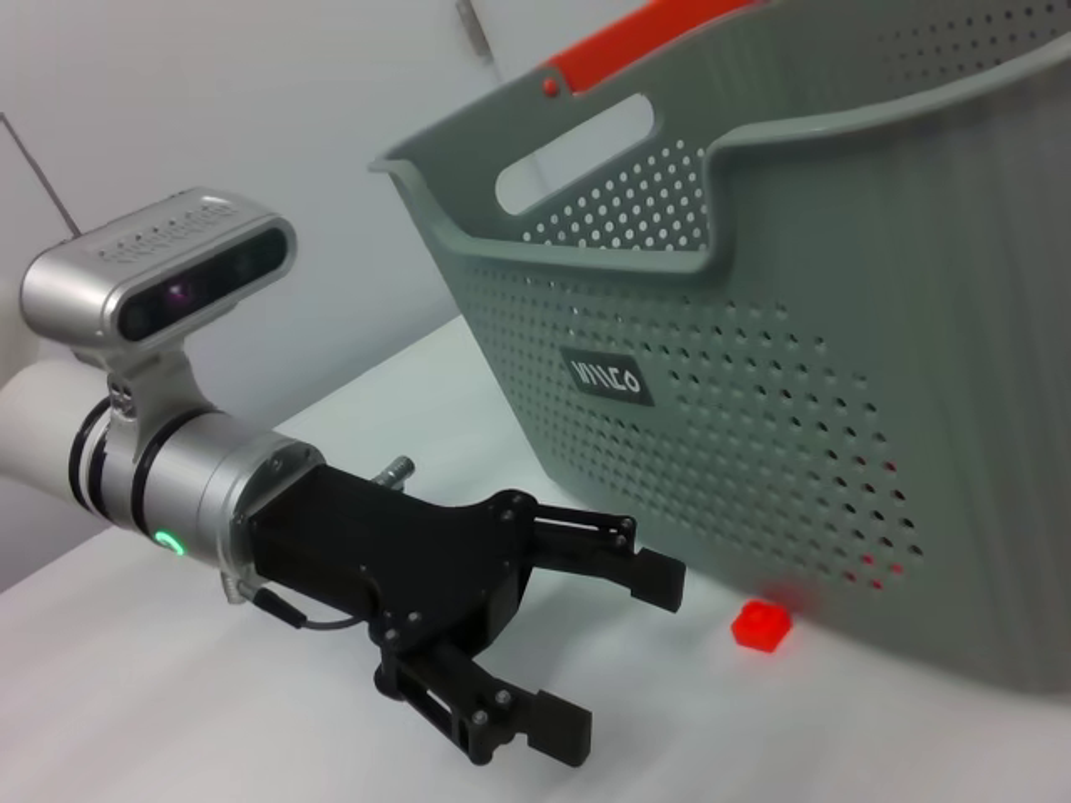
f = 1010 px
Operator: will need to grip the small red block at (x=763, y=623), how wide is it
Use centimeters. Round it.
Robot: 2 cm
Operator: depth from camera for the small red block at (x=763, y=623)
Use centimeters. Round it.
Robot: 39 cm
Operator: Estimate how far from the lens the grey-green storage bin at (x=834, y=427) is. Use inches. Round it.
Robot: 12 in
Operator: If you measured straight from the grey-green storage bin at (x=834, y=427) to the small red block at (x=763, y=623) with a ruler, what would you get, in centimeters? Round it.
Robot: 12 cm
